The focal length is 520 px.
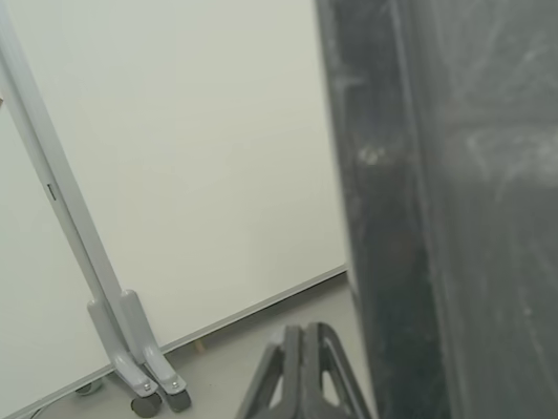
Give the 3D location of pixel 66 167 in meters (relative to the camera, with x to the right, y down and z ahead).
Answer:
(-0.453, -0.088, 1.168)

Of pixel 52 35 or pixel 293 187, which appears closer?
pixel 52 35

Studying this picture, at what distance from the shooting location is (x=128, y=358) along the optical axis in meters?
1.249

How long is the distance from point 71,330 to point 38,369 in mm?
114

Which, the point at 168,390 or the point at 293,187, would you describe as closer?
the point at 168,390

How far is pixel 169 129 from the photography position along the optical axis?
1.241 metres

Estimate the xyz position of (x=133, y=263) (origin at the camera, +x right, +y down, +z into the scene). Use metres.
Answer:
(-0.338, 0.127, 1.244)

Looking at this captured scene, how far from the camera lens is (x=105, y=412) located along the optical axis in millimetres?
1137

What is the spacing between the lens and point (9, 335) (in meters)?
1.171

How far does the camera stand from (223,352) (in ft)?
4.117

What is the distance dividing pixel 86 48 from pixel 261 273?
2.135 feet

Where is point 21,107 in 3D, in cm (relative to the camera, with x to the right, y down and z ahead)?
(-52.7, -20.7, 113.5)

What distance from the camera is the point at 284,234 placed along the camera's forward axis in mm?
1388

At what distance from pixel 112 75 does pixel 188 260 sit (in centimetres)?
44.7

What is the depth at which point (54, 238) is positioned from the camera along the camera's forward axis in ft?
3.919

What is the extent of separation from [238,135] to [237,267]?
12.91 inches

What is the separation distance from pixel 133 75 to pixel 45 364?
0.689 m

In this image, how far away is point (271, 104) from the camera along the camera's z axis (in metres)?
1.328

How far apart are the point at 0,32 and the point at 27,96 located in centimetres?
12.7

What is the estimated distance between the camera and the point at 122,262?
1233 mm
